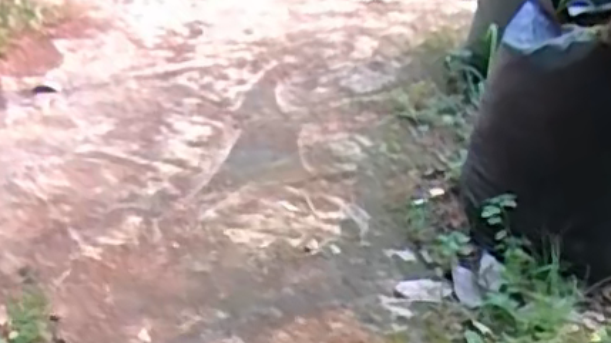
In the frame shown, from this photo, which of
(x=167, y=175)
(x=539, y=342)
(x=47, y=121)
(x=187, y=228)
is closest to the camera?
(x=539, y=342)

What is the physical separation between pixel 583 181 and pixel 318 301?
0.39 m

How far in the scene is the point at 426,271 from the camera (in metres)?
1.09

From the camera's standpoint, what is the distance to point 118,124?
1.39 m

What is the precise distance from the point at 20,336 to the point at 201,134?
1.900 ft

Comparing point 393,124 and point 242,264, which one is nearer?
point 242,264

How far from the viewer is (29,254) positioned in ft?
3.35

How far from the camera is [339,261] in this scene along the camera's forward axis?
1.06 metres

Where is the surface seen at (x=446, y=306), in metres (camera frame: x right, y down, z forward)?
(0.179, 0.173, 1.033)

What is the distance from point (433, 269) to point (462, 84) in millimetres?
731

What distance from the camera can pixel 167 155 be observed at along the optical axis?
51.28 inches

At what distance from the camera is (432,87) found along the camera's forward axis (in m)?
1.67

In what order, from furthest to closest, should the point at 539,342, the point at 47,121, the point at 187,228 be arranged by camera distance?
the point at 47,121
the point at 187,228
the point at 539,342

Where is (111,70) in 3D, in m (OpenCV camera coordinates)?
(-0.387, -0.201, 1.606)

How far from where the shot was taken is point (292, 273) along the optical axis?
3.330 ft

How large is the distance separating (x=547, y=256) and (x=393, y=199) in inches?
11.18

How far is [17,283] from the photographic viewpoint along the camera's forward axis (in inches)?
37.83

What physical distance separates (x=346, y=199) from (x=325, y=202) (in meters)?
0.03

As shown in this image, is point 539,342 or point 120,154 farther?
point 120,154

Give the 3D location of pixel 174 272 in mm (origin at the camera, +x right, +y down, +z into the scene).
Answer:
(-166, 128, 1010)

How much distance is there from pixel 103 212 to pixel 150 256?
13.6 centimetres

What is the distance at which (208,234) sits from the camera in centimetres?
109.5

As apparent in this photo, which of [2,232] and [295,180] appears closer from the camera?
[2,232]
